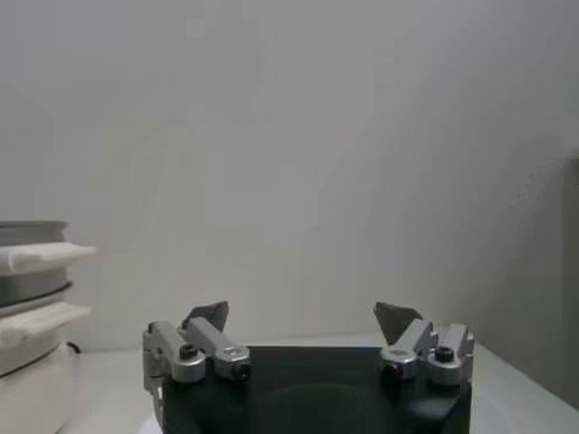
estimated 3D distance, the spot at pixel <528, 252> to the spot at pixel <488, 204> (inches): 5
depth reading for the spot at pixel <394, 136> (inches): 28
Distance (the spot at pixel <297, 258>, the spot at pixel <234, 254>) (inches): 4
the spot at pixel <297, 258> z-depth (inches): 28
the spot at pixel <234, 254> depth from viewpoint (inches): 27
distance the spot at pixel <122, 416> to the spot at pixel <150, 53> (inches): 23
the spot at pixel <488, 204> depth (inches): 29
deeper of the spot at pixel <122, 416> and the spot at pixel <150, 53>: spot at pixel <150, 53>
